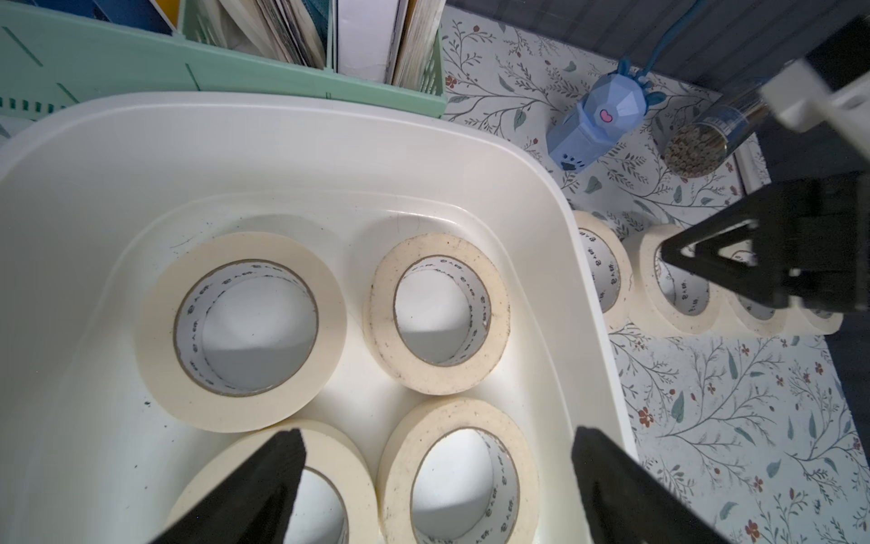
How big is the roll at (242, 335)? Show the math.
True size ≈ 11.6 cm
Opposite edges: (190, 252), (292, 414)
Size in the image = √((292 − 190)² + (414 − 252)²) = 191 px
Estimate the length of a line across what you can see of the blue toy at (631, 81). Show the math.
True size ≈ 4.8 cm
Opposite edges: (617, 67), (654, 104)
Size in the image = √((654 − 617)² + (104 − 67)²) = 52 px
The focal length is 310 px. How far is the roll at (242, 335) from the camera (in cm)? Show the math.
Depth = focal length × true size ÷ size in the image = 310 × 11.6 ÷ 191 = 18.8 cm
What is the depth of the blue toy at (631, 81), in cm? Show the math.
Depth = focal length × true size ÷ size in the image = 310 × 4.8 ÷ 52 = 28.6 cm
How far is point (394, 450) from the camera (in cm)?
21.1
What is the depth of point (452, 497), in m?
0.238
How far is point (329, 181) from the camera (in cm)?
24.3
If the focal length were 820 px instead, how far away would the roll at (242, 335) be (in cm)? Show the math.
Depth = focal length × true size ÷ size in the image = 820 × 11.6 ÷ 191 = 49.8 cm
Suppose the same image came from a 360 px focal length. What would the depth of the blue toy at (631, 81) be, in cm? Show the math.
Depth = focal length × true size ÷ size in the image = 360 × 4.8 ÷ 52 = 33.2 cm
